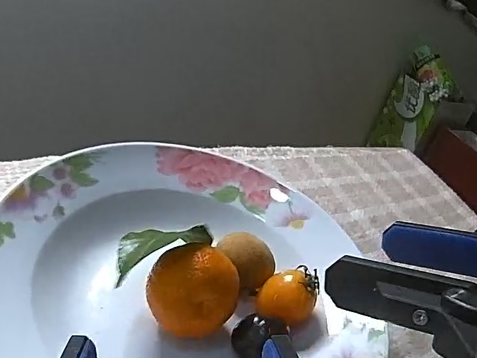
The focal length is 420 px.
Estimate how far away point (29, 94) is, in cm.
48.8
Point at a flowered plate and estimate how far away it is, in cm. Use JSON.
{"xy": [24, 255], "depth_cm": 16.5}
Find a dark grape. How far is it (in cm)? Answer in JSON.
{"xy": [250, 337], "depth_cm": 16.4}
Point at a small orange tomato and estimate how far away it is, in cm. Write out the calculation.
Location: (286, 296)
Opposite edges: (278, 321), (296, 266)
Apparent span = √((296 − 278)² + (321 − 266)²) = 58 px
Real span ≈ 2.5 cm
Depth = focal length × real span / apparent span = 420 × 2.5 / 58 = 18.1 cm
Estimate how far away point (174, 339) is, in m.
0.173
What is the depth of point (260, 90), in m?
0.633
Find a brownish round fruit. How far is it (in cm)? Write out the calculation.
Location: (250, 258)
Opposite edges: (233, 232), (263, 283)
Apparent span = √((263 − 233)² + (283 − 232)²) = 59 px
Real span ≈ 2.7 cm
Depth = focal length × real span / apparent span = 420 × 2.7 / 59 = 19.2 cm
